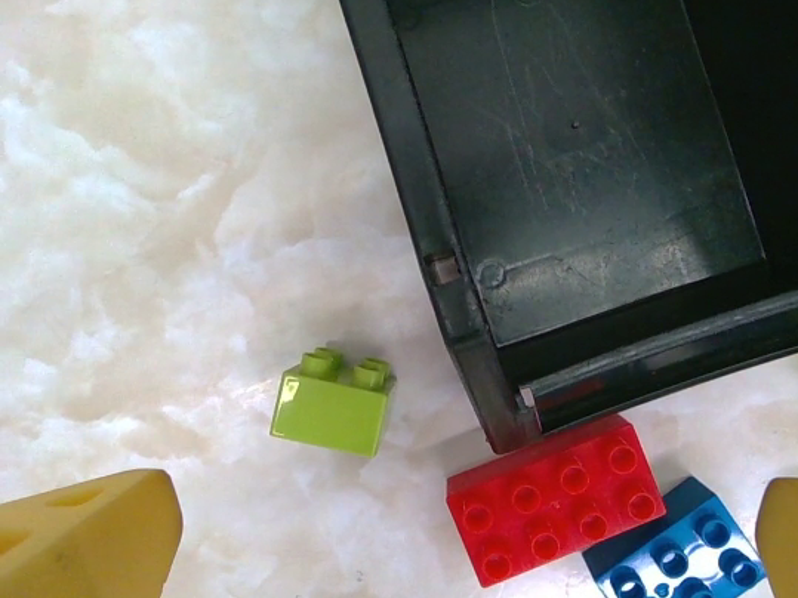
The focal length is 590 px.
Turning the camera which way, right or left, would fail to move the red lego at (541, 502) toward the centre of the frame?
Answer:
left
To slide the red lego at (541, 502) horizontally in the image until it touches the lime brick at (330, 404), which way does the red lego at (541, 502) move, left or right?
Answer:
left
Would you need to add to the black bin at (666, 142)'s x-coordinate to reach the centre's x?
Answer:
no
If y coordinates were measured upward from the bottom edge of the photo, which of the lime brick at (330, 404) or the blue brick at (669, 572) would have the smaller y?
Answer:
the blue brick
Swinging the camera left or right would put the blue brick at (669, 572) closer to the centre of view. Which is it?
Answer:
right
If a detector's box slid from the blue brick at (669, 572) onto the lime brick at (330, 404) by mistake, did it slide right or left?
Answer:
left
